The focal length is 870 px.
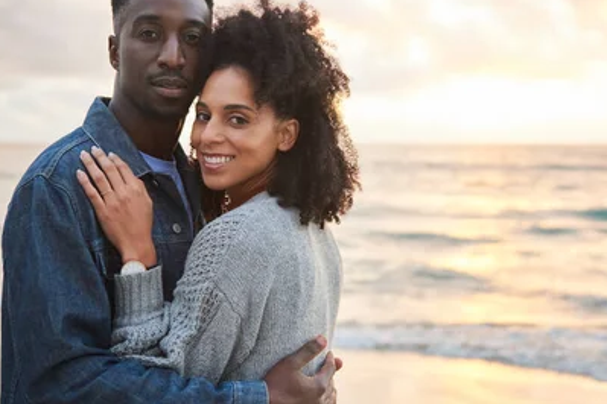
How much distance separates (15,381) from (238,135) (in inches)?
35.5

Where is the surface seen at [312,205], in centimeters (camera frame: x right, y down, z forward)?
(3, 1, 250)

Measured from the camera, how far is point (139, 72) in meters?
2.64

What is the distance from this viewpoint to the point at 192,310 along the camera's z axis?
2.22 meters

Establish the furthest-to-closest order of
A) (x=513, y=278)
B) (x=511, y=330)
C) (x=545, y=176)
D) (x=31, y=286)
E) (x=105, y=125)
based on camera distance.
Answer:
(x=545, y=176) → (x=513, y=278) → (x=511, y=330) → (x=105, y=125) → (x=31, y=286)

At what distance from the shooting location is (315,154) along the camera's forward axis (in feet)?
8.50

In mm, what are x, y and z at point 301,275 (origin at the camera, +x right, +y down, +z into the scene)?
(-4, 198, 2362)

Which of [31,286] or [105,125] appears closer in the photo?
[31,286]

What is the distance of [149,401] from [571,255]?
56.1 feet

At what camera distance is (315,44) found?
8.51ft

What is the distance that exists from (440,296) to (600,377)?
15.7ft

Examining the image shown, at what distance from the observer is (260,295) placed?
225cm

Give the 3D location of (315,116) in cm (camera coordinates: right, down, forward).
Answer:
(4, -26, 261)

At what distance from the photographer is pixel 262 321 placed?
2324mm

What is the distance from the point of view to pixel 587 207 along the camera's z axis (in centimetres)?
2737

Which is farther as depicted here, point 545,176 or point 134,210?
point 545,176

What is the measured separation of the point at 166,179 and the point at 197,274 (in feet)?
1.62

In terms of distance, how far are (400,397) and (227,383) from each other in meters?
5.33

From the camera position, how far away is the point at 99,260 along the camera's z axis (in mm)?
2345

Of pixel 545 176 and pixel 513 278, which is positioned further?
pixel 545 176

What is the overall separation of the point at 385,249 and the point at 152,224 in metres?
16.1

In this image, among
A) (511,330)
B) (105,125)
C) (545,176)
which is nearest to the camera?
(105,125)

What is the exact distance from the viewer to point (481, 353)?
29.7 feet
